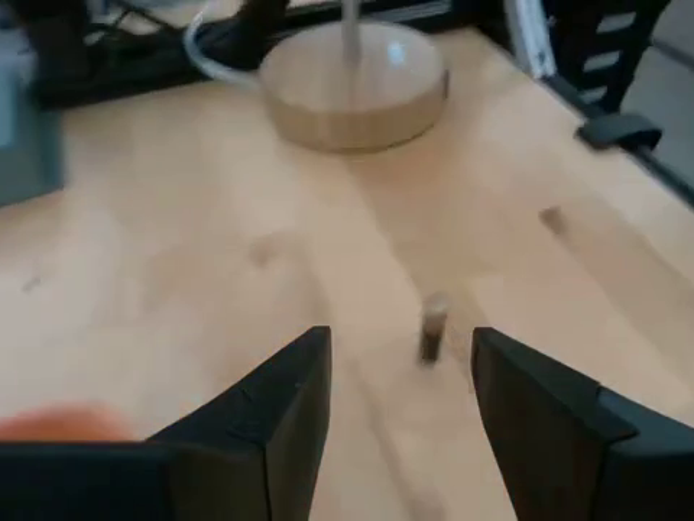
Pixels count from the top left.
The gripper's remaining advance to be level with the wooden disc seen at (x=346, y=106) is 247 mm.
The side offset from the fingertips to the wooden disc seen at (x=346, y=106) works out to 26 mm to the left.
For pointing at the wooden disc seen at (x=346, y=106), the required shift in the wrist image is up.
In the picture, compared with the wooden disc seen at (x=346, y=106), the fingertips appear lower.
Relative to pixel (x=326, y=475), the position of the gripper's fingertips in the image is higher.
